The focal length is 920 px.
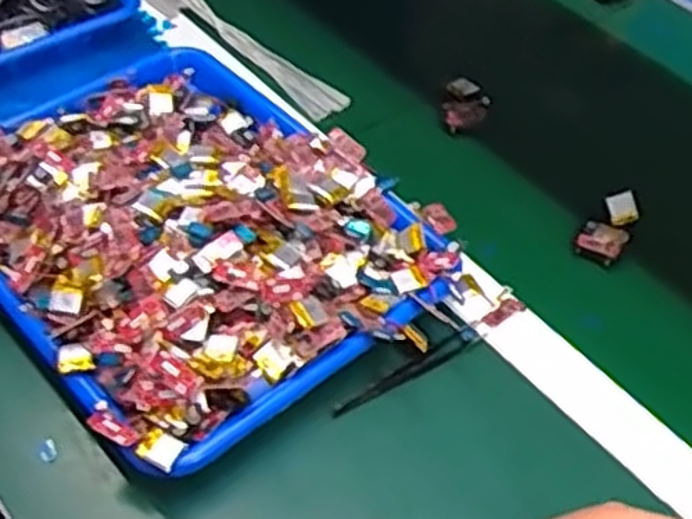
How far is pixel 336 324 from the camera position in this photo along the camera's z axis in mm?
547

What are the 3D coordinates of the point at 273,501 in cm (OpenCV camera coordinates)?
(-4.3, 14.5, 54.3)

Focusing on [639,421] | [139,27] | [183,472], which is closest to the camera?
[183,472]

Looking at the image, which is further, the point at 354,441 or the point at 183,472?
the point at 354,441

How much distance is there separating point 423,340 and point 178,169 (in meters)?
0.201

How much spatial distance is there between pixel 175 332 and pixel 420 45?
1133 millimetres

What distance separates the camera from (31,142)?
0.646m

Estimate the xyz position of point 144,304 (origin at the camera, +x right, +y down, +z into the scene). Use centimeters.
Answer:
(-11.6, 2.6, 53.4)

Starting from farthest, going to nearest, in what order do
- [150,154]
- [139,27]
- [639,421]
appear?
[139,27] > [150,154] > [639,421]

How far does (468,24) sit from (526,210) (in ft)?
3.041

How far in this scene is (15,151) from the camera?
645 mm

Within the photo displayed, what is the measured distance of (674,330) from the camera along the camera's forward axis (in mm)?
594

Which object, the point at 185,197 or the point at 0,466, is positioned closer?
the point at 0,466

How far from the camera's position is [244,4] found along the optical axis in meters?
1.489

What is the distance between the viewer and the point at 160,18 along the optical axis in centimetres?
82.3

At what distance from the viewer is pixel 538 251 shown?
25.29 inches

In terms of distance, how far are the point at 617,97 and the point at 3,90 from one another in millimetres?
816

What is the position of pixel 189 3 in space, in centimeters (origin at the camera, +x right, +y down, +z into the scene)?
(-13.7, -22.4, 82.8)

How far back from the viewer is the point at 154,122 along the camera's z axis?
2.198 feet

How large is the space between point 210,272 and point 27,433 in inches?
5.63

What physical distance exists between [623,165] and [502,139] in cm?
18.6

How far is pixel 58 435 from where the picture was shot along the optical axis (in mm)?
544

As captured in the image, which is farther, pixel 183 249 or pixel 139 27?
pixel 139 27
